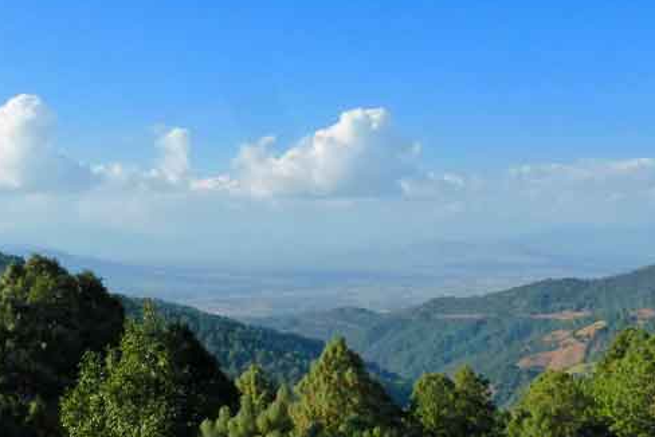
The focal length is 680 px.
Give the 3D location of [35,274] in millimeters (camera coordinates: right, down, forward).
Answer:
(-9697, 1881, 22415)

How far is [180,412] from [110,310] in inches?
466

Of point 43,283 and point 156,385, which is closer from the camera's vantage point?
point 156,385

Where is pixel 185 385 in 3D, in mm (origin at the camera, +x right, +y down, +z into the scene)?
(-2905, 3438, 13732)

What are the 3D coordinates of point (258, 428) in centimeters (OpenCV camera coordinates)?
(-99, 302, 958)

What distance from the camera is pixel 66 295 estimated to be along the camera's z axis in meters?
22.1

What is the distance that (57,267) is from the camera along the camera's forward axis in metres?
23.0

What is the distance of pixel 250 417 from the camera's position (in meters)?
9.67

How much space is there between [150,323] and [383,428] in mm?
9287

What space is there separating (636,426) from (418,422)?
345 inches

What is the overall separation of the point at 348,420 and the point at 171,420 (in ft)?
27.1

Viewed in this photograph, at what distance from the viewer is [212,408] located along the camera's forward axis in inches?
550

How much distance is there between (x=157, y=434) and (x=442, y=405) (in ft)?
52.9

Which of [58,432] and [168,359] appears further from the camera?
[58,432]

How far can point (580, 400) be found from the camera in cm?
2699

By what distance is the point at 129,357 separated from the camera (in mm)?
13121

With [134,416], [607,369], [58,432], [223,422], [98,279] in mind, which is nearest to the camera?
[223,422]

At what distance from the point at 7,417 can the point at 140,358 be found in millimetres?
6539

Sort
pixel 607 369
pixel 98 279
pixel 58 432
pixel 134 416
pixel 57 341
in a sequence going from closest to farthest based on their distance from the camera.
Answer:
pixel 134 416, pixel 58 432, pixel 57 341, pixel 98 279, pixel 607 369

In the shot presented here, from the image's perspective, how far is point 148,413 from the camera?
12590 mm

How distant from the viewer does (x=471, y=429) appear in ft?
87.3

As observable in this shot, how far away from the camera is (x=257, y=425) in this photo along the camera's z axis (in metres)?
9.60

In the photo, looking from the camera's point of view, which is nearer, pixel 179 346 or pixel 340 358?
pixel 179 346
